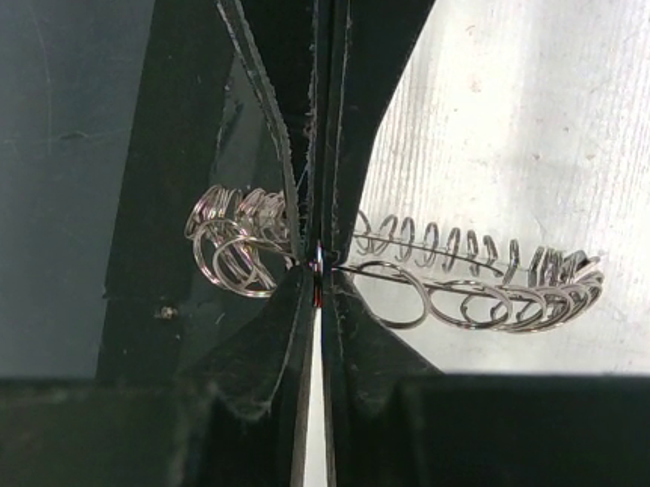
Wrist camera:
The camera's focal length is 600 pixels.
Next: depth of the spot at column 557, row 276 minus depth of the spot at column 329, row 213. Measure in cm. Just the number.
=> 18.4
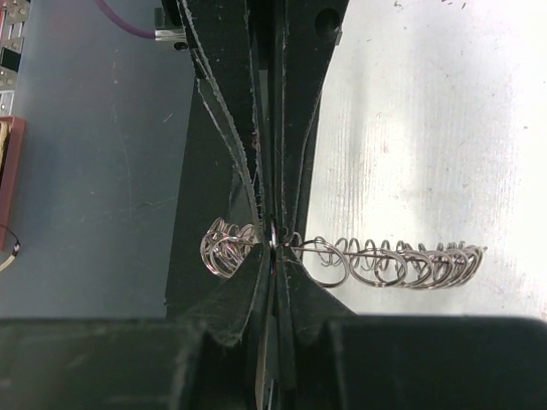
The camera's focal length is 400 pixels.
Next: depth of the spot at column 418, row 8 minus depth of the spot at column 256, row 170. Measure in cm. Just the number.
=> 21.3
